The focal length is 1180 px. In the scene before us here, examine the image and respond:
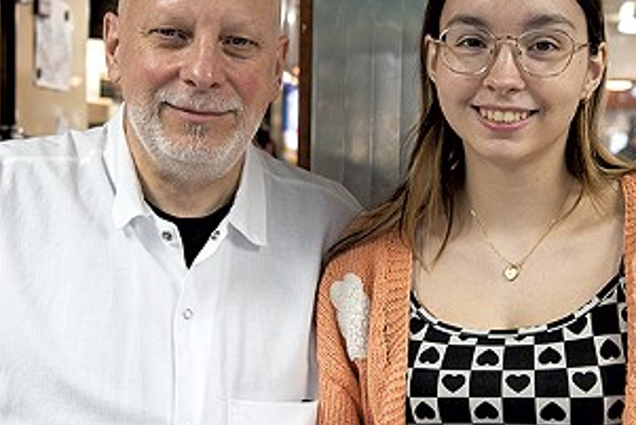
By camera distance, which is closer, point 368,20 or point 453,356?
point 453,356

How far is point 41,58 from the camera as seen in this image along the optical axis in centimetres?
412

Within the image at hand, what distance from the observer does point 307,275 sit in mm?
1988

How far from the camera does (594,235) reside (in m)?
1.86

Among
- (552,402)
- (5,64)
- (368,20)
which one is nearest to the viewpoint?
(552,402)

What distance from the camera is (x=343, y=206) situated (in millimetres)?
2168

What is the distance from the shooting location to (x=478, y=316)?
1.80m

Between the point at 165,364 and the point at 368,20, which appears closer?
the point at 165,364

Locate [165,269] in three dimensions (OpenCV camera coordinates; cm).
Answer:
(-24, 9, 192)

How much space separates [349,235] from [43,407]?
57 centimetres

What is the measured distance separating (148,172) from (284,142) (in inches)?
376

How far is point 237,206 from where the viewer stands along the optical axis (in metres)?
1.96

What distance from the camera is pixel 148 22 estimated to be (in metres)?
1.90

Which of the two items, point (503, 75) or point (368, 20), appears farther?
point (368, 20)

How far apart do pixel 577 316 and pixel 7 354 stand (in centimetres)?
89

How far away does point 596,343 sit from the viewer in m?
1.73

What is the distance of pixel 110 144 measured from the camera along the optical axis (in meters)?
2.00

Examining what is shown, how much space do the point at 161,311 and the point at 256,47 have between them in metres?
0.45

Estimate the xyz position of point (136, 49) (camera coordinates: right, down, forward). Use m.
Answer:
(-0.29, -0.26, 1.91)

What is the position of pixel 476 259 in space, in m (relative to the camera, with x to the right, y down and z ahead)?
(0.25, 0.07, 1.89)

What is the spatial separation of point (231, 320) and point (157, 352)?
127mm

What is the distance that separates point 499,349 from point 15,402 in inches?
30.0

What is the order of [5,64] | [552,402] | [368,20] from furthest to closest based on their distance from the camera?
[5,64]
[368,20]
[552,402]
